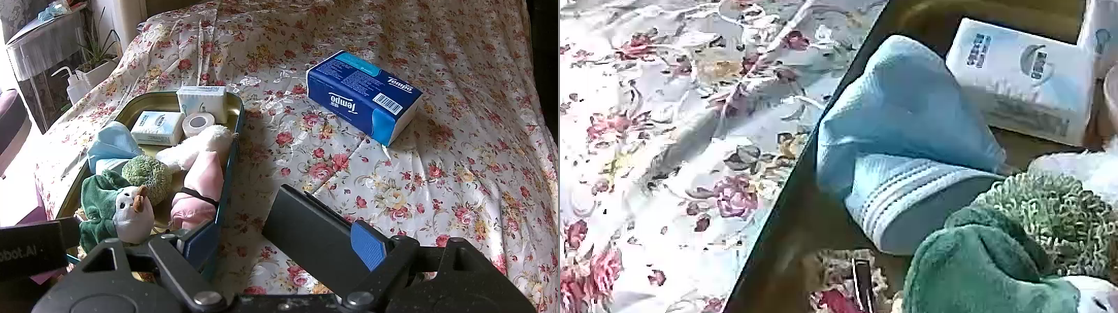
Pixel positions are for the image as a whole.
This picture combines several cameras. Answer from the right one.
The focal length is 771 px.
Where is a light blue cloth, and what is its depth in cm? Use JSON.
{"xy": [895, 142], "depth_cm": 31.0}
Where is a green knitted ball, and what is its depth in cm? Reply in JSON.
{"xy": [1059, 215], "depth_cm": 28.1}
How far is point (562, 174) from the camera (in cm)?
36.9
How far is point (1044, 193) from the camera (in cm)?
28.6
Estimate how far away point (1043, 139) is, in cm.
36.7
